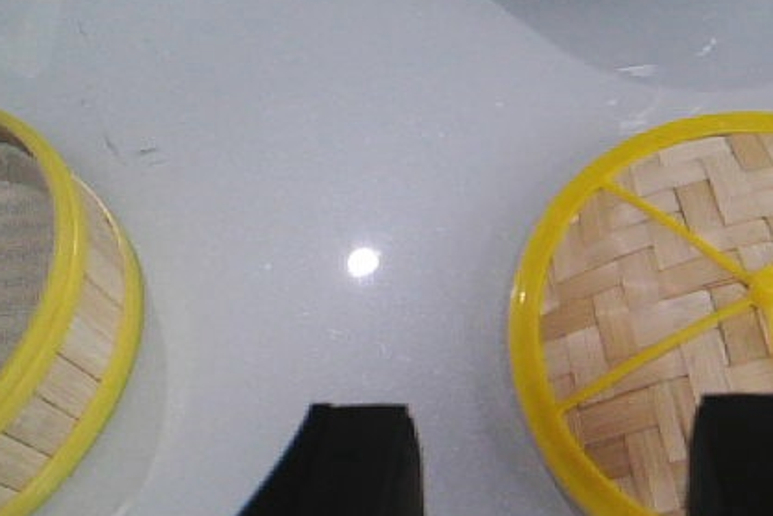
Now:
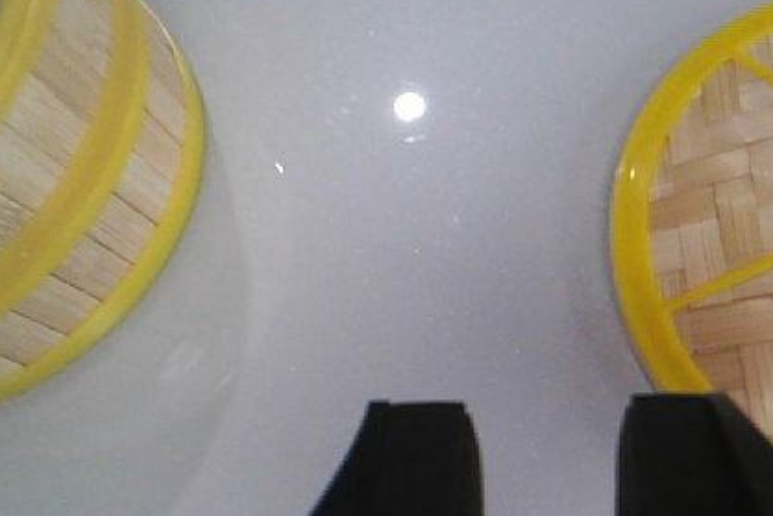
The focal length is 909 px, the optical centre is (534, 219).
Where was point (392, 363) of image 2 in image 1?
hidden
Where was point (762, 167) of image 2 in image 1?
[630, 277]
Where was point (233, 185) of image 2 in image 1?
[170, 339]
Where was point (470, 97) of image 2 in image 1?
[380, 240]
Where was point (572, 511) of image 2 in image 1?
out of view
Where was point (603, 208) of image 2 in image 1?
[503, 326]
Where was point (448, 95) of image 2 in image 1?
[362, 242]
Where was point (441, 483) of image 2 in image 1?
on the gripper
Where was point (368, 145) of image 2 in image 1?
[291, 291]
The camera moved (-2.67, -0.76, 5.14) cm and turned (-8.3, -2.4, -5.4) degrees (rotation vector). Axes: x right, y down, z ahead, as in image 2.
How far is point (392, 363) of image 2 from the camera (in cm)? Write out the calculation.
In image 1: hidden, so can't triangulate
Depth ≈ 35.5 cm
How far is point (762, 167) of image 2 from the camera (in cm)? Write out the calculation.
In image 1: (630, 277)
Lens distortion: small
Without the rotation = (630, 277) rotated by (8.3, 2.4, 5.4) degrees = (669, 156)
Shift in x = 669 − 762 = -93 px
Pixels from centre = 669 − 534 = 135 px
Depth = (focal length × move right − pixels from centre × move ahead) / shift = (909 × (-2.67) − 135 × 5.14) / (-93) = (-2427.03 − 693.9) / (-93) = -3120.93 / (-93) = 33.6 cm
